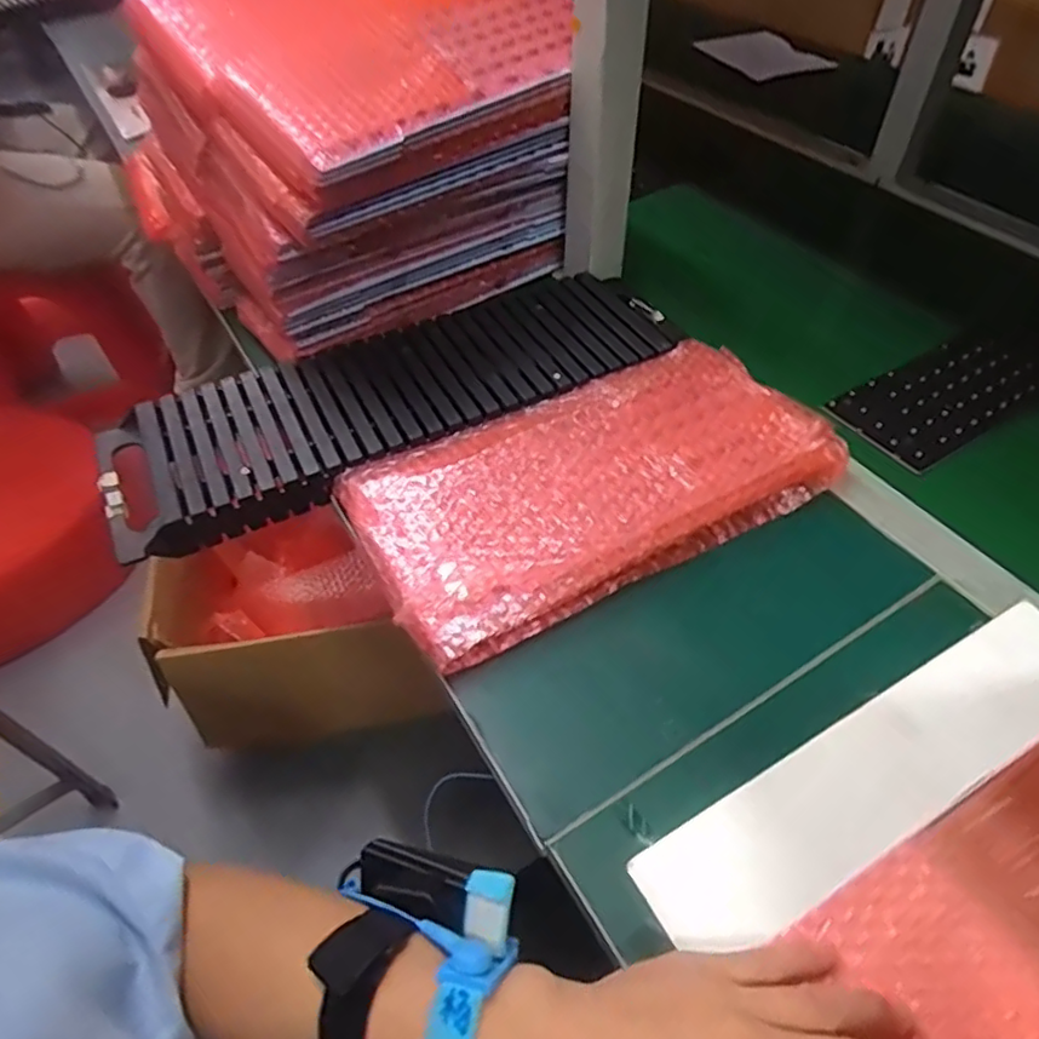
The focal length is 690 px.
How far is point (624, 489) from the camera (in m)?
0.457
